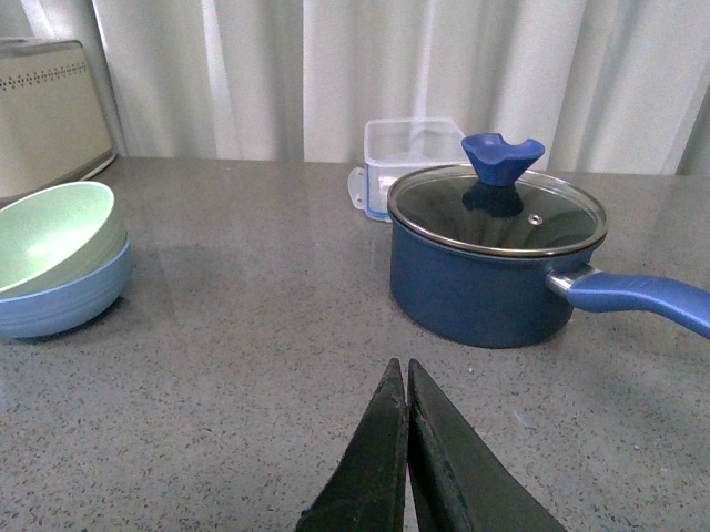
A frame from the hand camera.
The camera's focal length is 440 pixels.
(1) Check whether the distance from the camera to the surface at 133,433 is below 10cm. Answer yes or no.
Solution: no
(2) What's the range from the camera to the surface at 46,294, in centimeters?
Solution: 30.0cm
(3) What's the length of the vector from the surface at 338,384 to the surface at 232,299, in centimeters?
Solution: 14.0cm
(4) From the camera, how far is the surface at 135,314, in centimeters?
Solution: 37.3cm
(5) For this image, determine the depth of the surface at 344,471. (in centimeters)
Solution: 6.6cm
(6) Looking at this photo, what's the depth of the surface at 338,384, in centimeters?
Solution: 30.4cm
